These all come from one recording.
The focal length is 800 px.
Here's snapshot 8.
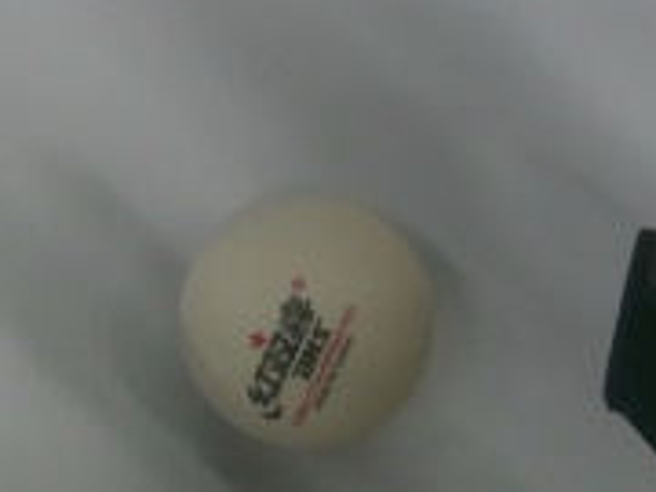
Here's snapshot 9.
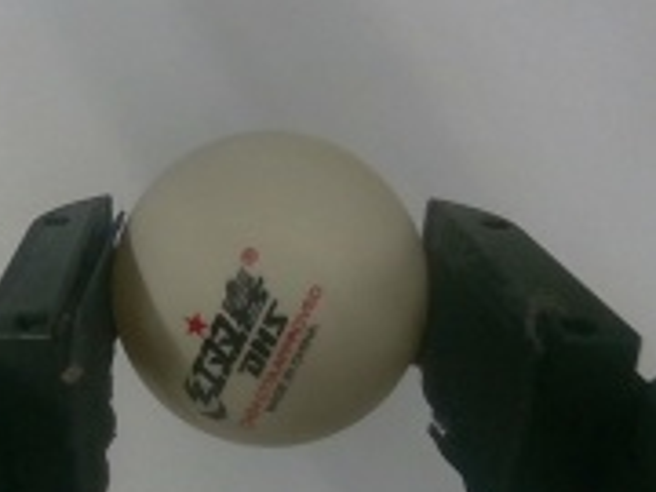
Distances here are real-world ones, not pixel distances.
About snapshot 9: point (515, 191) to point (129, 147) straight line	140 mm
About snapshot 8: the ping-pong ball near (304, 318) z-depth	110 mm
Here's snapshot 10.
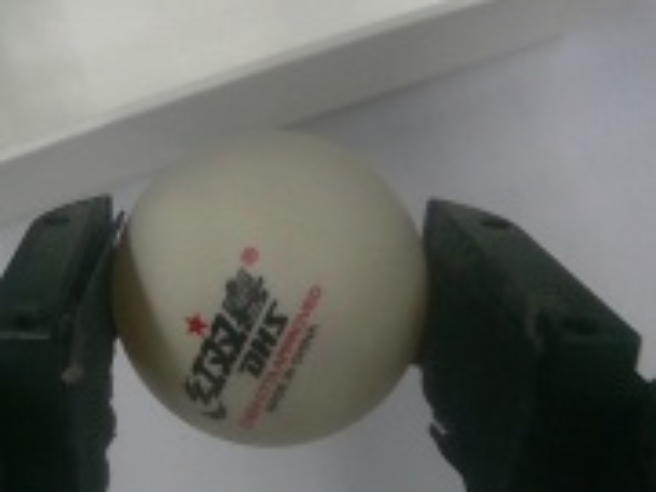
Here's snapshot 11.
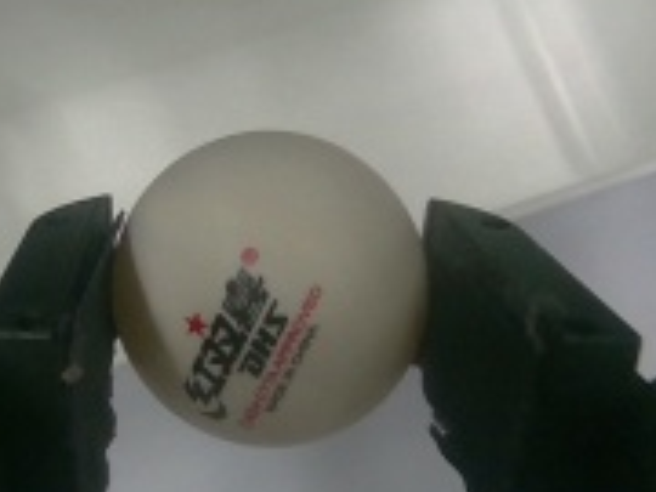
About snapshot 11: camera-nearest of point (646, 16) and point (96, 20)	point (96, 20)
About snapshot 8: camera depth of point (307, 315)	110 mm
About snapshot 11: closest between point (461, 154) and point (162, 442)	point (162, 442)
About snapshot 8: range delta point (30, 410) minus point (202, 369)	22 mm
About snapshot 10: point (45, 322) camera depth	72 mm
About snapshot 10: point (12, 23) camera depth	274 mm
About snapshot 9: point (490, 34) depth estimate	303 mm
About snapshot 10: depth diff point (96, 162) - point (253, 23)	-75 mm
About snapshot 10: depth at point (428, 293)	99 mm
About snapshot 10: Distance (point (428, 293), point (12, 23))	233 mm
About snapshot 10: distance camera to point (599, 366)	75 mm
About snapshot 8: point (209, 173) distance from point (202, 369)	45 mm
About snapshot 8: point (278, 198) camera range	151 mm
